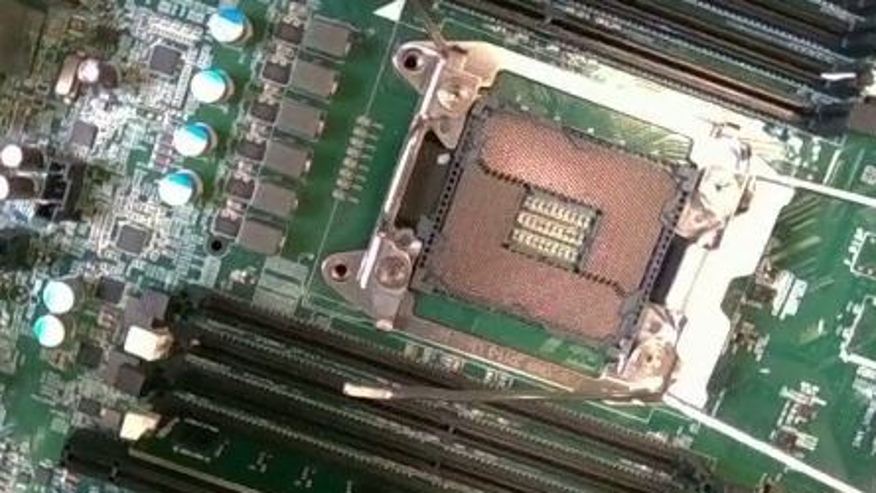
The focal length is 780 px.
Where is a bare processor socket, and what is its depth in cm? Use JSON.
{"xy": [545, 223], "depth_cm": 19.9}
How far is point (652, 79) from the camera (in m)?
0.195
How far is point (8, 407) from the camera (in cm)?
20.9
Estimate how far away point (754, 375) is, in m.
0.205
